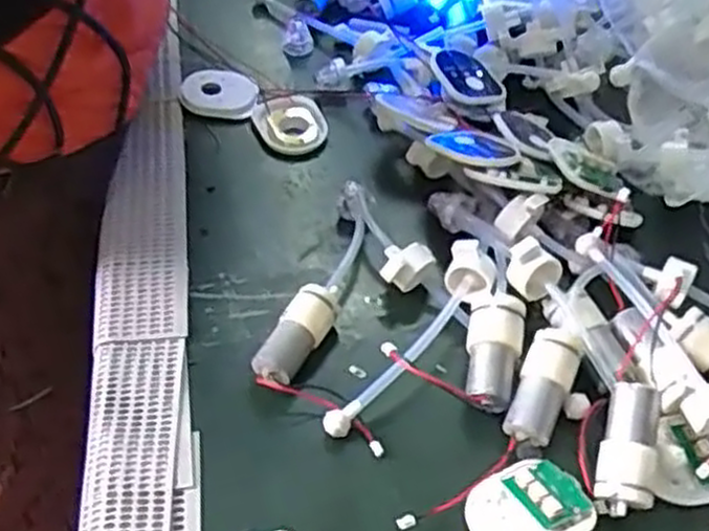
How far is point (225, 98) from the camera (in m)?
0.609
